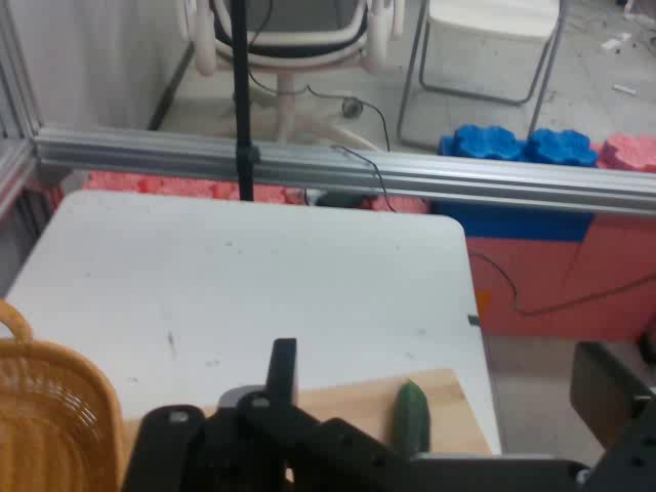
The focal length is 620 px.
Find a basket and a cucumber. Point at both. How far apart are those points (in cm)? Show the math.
Basket: pixel (59, 412), depth ≈ 61.6 cm
Cucumber: pixel (411, 419), depth ≈ 59.2 cm
Offset in the image plane ≈ 34.3 cm
Depth offset = 61.6 − 59.2 = 2.4 cm
Straight-line distance = √(offset in the image plane² + depth offset²) = √(34.3² + 2.4²) = 34.4 cm
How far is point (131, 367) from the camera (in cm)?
67.8
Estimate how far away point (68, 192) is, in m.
1.082
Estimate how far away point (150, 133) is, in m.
1.001
